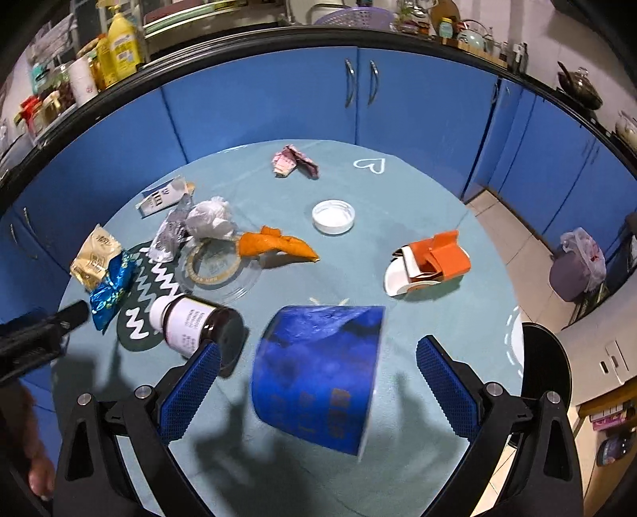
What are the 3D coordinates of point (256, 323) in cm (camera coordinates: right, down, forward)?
(-4.7, 4.1, 18.2)

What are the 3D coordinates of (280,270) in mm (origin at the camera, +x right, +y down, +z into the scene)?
(-32, 0, 210)

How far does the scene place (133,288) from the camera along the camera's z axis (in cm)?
20.5

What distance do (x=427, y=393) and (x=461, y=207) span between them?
0.217 meters

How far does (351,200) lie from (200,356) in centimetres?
22.3

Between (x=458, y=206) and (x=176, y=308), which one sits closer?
(x=176, y=308)

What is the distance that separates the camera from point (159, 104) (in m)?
0.256

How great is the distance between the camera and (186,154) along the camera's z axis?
1.161 feet

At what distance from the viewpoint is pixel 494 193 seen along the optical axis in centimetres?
117.6

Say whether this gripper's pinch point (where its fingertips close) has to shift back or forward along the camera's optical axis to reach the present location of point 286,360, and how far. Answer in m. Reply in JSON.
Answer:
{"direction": "back", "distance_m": 0.035}

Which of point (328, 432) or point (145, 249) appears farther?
point (145, 249)

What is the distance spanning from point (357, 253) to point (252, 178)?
178 millimetres

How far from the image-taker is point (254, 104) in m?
0.350

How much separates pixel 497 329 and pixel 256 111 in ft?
1.543

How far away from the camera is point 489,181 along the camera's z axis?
1.165m

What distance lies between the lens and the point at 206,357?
91 mm

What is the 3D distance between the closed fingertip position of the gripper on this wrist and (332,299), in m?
0.064

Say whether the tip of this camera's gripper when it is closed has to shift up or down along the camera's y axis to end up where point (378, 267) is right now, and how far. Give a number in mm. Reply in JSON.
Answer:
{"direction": "up", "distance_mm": 39}

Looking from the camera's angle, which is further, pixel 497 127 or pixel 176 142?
pixel 497 127

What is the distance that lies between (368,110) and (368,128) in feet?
0.164

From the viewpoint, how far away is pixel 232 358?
155 mm

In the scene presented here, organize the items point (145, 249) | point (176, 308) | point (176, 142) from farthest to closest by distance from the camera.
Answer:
point (176, 142) > point (145, 249) > point (176, 308)

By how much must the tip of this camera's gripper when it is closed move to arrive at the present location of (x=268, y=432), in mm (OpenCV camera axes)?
(-34, 71, 5)

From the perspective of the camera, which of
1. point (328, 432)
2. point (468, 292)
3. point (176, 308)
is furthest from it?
point (468, 292)

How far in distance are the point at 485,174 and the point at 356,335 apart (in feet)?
4.705

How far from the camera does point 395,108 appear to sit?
497 millimetres

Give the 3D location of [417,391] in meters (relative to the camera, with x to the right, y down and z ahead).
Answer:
(0.069, 0.084, 0.144)
